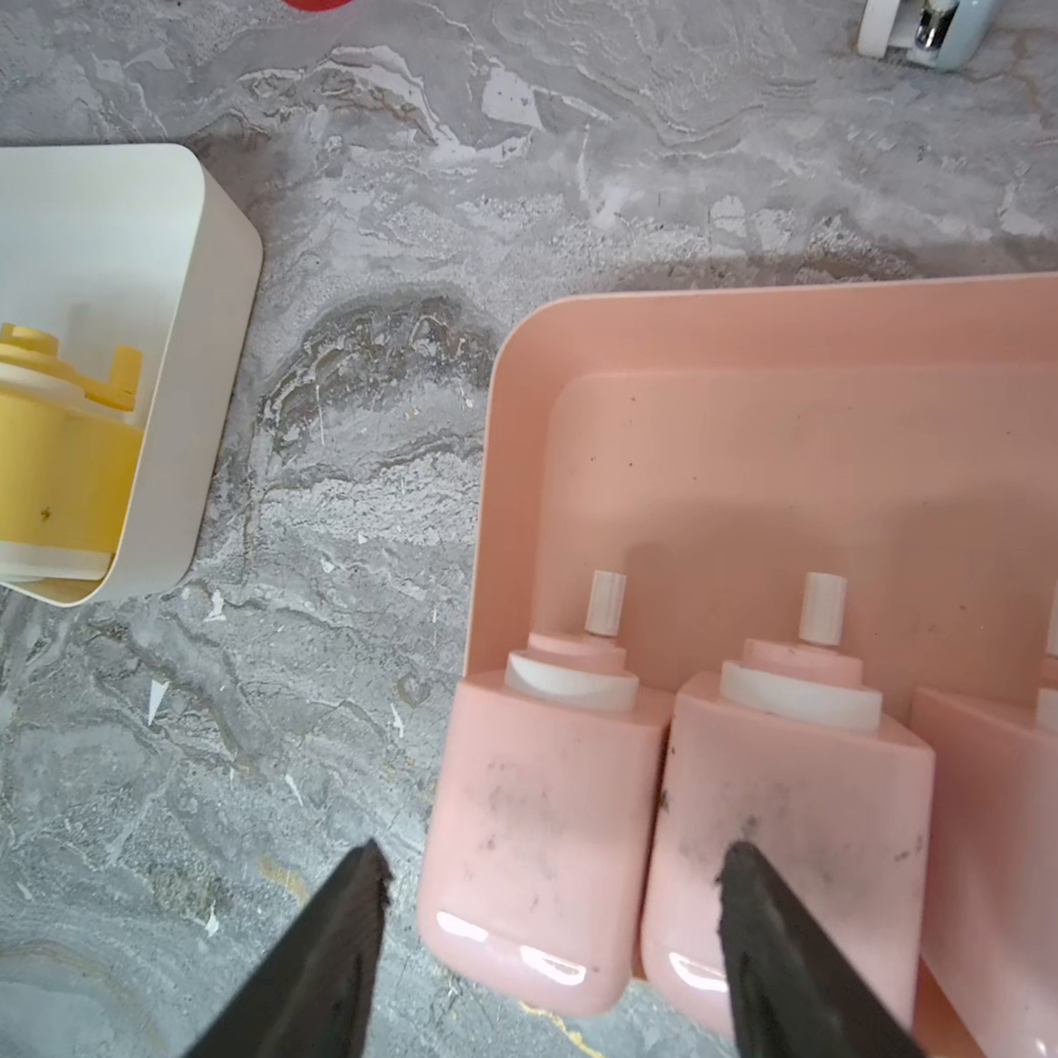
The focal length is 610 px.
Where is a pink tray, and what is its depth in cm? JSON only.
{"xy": [944, 422], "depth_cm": 19.5}
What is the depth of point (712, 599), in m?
0.209
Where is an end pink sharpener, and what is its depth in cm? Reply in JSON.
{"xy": [541, 754], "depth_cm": 14.0}
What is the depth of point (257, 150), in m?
0.298
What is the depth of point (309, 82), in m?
0.293
